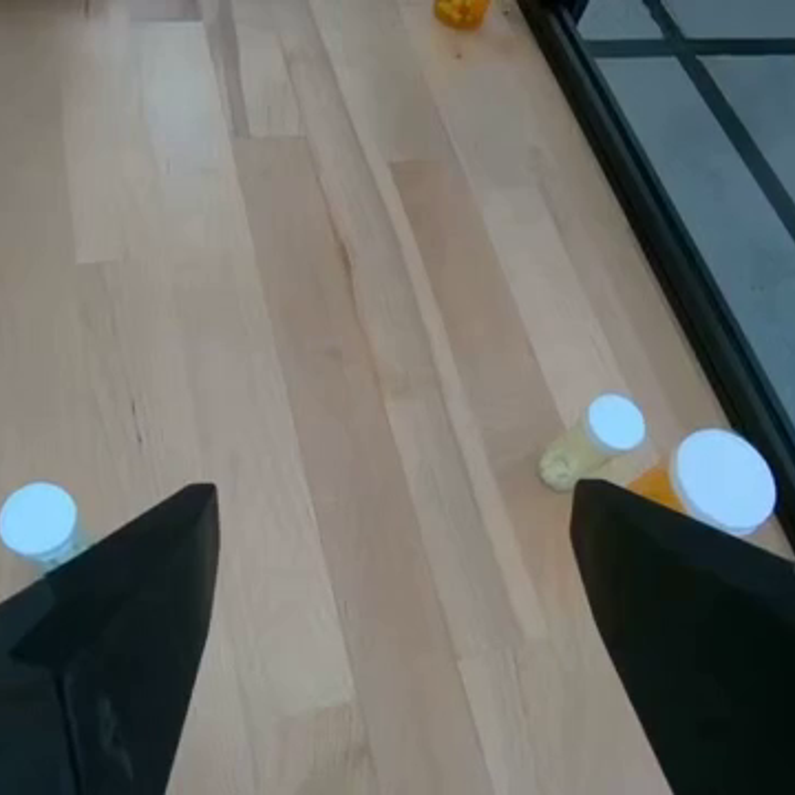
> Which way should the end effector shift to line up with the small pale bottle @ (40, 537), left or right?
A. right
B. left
B
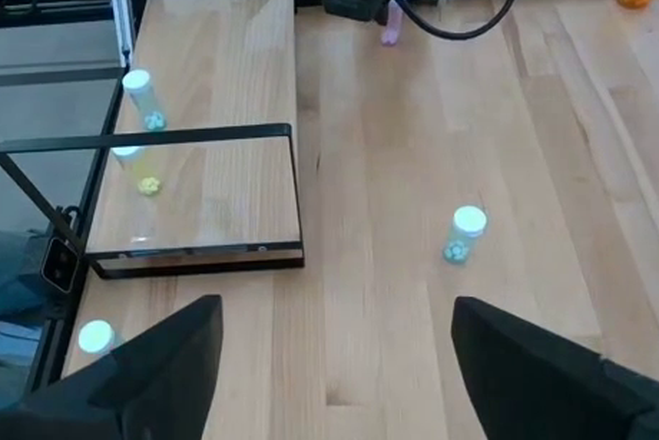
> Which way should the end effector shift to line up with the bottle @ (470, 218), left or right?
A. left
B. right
B
